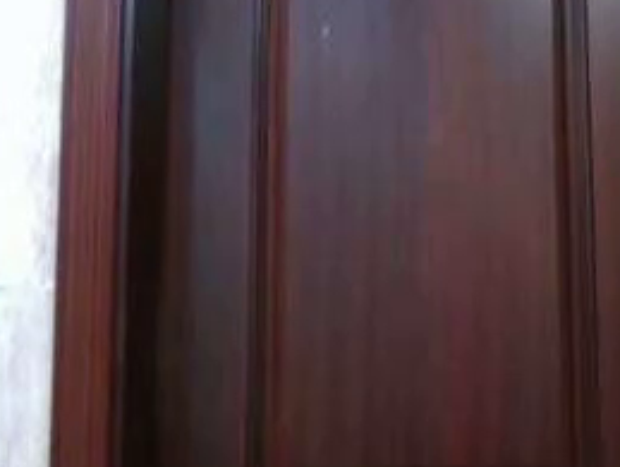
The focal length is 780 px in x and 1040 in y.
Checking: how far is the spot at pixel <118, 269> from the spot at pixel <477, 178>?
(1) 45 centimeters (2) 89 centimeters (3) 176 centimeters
1
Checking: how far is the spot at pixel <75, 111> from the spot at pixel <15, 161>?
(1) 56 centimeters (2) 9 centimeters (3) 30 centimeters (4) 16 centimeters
2
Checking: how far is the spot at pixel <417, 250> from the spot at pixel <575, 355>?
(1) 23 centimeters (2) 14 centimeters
1
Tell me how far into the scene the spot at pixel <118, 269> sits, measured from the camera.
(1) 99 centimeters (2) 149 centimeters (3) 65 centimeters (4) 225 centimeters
1
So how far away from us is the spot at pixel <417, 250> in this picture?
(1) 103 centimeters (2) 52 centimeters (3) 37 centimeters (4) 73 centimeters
1
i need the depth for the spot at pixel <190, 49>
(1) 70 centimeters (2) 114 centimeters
2
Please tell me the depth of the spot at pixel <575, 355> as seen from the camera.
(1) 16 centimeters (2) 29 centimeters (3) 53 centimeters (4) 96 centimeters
4
